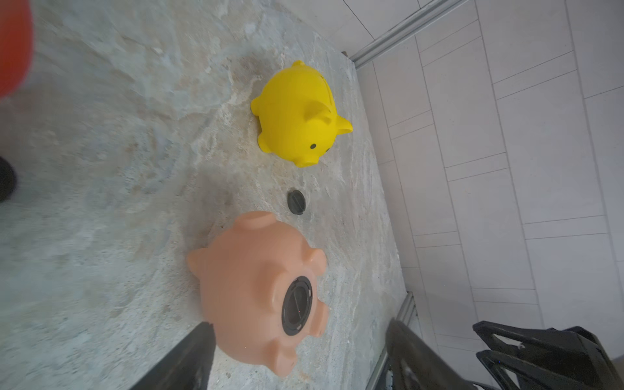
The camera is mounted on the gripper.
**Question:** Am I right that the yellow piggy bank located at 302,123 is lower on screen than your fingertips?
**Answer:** no

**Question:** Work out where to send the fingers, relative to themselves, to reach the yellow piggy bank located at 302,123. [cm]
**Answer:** left: 0.0 cm, then up: 5.2 cm, then forward: 20.5 cm

